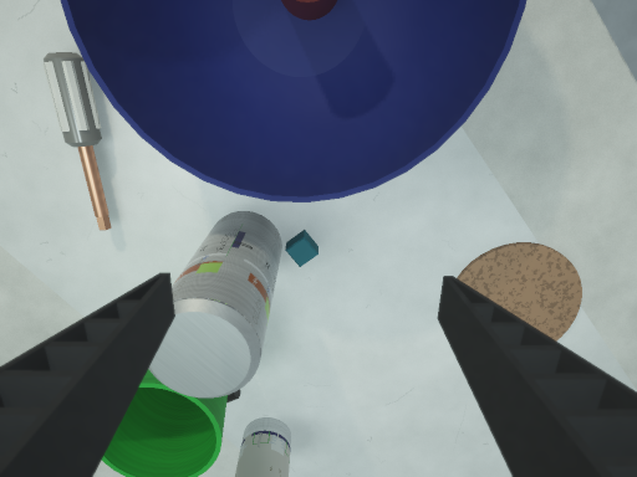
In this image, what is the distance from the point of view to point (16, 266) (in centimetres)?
31.1

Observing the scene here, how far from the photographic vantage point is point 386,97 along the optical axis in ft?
0.809

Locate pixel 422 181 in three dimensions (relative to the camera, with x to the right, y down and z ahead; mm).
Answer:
(73, -40, 290)

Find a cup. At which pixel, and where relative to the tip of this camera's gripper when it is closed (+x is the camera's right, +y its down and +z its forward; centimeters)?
(167,434), offset (-9.7, 11.0, 12.7)

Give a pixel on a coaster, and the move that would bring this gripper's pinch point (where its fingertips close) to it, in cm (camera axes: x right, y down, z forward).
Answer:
(529, 285), offset (16.4, 1.5, 16.6)

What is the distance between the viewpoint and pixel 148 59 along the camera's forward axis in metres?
0.221

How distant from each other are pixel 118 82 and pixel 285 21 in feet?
0.354

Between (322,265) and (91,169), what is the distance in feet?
0.558

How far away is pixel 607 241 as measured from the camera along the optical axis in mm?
307

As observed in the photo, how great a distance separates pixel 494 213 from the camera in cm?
29.8

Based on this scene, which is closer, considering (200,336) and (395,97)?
(200,336)

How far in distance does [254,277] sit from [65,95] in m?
0.162

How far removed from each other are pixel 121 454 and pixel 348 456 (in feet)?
0.686

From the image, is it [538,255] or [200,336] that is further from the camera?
[538,255]

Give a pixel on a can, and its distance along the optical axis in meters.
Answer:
(222, 309), 0.175 meters

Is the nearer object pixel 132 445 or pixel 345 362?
pixel 132 445

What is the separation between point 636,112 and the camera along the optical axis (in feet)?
0.900

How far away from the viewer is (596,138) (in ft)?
0.919

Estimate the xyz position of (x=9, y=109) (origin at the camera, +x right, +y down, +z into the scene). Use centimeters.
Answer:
(-20.2, -8.4, 27.1)

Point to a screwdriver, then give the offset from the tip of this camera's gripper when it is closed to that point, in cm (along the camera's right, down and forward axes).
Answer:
(79, 119), offset (-14.2, -9.3, 10.3)

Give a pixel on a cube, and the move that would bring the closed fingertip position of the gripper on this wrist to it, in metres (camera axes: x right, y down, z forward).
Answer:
[301, 247], offset (-0.008, -0.014, 0.140)

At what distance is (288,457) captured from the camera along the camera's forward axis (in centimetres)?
34.2
